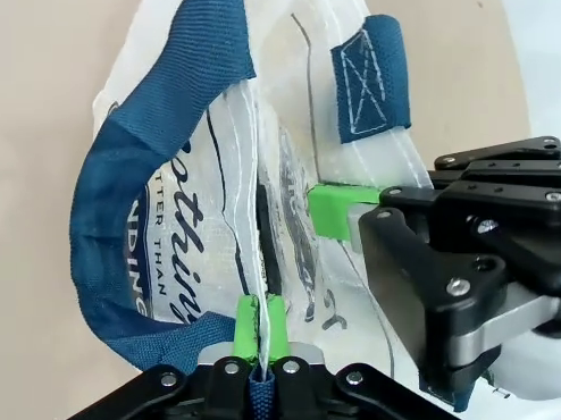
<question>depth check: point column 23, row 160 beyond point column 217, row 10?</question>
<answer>Yes.</answer>
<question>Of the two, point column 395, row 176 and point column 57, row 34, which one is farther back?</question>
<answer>Point column 57, row 34.</answer>
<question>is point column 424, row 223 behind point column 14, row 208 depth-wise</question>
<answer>No.</answer>
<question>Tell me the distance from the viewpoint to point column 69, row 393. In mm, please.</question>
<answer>352 millimetres.</answer>
